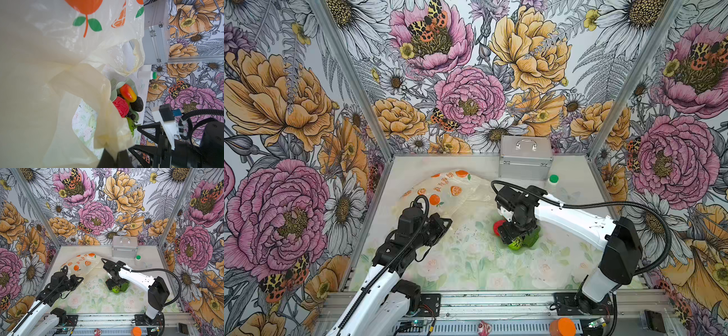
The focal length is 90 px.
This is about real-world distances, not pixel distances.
### Straight-line distance, point (188, 10) to point (109, 151)? No need to be exact.
679 millimetres.

### Distance of point (155, 89) from camera < 500 millimetres?
Nope.

### the depth at point (109, 151)? No need to be exact.
69 millimetres.

### depth of point (180, 7)
No need to be exact.
453 millimetres.

